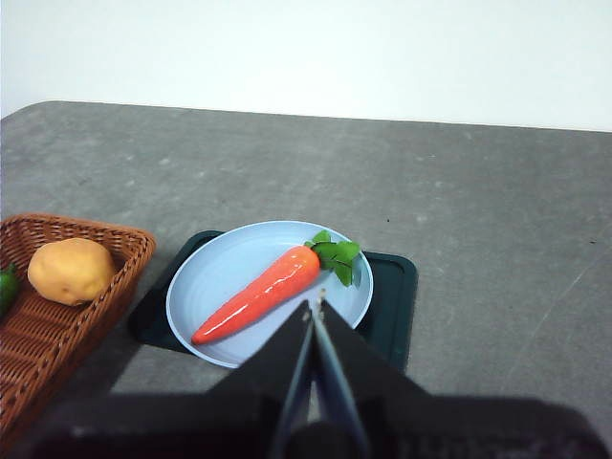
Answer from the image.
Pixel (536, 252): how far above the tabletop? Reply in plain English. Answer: Relative to the tabletop, the height of pixel (536, 252) is 0 millimetres.
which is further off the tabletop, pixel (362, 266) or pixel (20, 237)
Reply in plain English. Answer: Of pixel (362, 266) and pixel (20, 237), pixel (20, 237) is higher.
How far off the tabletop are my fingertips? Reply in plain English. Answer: To bring its tips level with the tabletop, the hand must descend 231 millimetres.
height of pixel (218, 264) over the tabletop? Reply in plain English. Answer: Pixel (218, 264) is 18 millimetres above the tabletop.
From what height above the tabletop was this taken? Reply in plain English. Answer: The camera is 331 millimetres above the tabletop.
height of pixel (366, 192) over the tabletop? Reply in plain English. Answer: Pixel (366, 192) is 0 millimetres above the tabletop.
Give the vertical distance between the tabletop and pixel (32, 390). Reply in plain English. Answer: Measured up from the tabletop, pixel (32, 390) is at 64 millimetres.
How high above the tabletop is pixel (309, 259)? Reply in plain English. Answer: Pixel (309, 259) is 44 millimetres above the tabletop.
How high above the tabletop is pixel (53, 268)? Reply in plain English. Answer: Pixel (53, 268) is 67 millimetres above the tabletop.
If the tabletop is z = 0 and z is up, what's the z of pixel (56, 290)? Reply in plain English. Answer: Pixel (56, 290) is 49 millimetres above the tabletop.
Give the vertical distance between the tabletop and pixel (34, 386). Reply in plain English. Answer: Measured up from the tabletop, pixel (34, 386) is at 66 millimetres.
